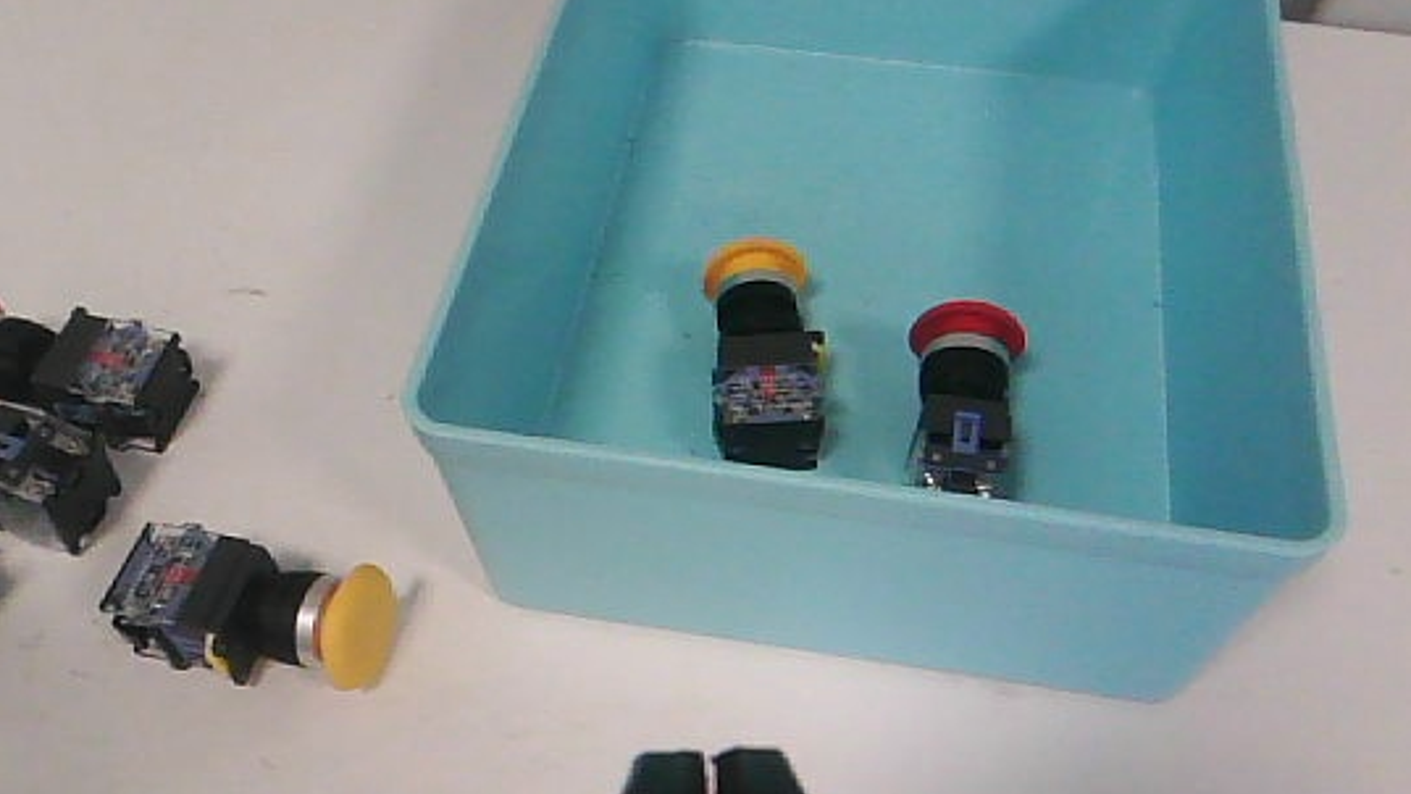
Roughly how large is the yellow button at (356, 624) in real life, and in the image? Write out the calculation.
Real size ≈ 3.7 cm
Endpoints: (356, 569), (356, 687)
Apparent size = 687 − 569 = 118 px
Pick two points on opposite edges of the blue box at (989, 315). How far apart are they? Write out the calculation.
Real size ≈ 23.8 cm
Endpoints: (440, 315), (1312, 315)
Apparent size = 1312 − 440 = 872 px
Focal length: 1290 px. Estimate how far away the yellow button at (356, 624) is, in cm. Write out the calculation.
Depth = focal length × real size ÷ apparent size = 1290 × 3.7 ÷ 118 = 40.4 cm
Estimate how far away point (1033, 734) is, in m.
0.398
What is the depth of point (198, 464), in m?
0.449
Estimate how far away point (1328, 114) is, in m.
0.550
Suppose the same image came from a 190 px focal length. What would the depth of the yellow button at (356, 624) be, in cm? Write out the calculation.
Depth = focal length × real size ÷ apparent size = 190 × 3.7 ÷ 118 = 6.0 cm
